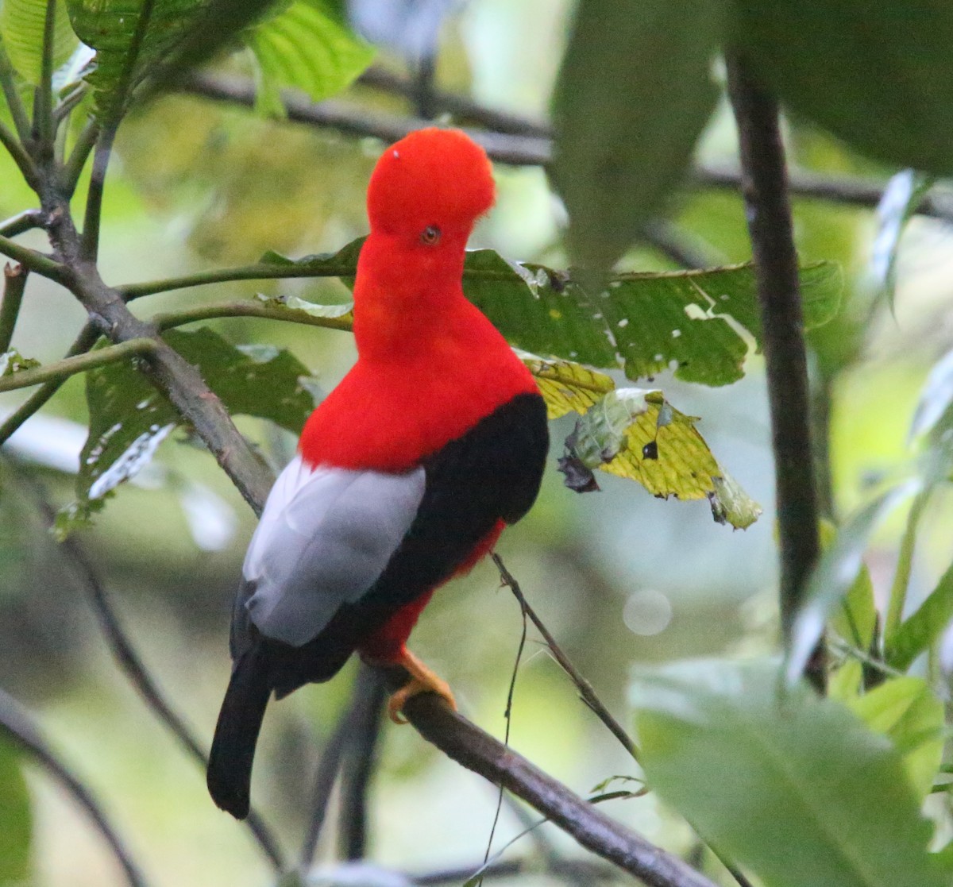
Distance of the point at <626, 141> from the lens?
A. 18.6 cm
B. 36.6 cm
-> B. 36.6 cm
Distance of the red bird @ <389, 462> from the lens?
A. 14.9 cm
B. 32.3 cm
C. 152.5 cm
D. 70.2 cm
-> D. 70.2 cm
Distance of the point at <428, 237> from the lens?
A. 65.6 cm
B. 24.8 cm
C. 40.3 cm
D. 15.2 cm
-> A. 65.6 cm
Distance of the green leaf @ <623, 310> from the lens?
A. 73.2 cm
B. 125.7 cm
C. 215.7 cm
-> A. 73.2 cm
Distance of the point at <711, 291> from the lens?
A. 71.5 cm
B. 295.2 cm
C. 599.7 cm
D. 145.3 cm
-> A. 71.5 cm
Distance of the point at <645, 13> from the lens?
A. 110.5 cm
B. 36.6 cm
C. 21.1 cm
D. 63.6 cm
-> B. 36.6 cm
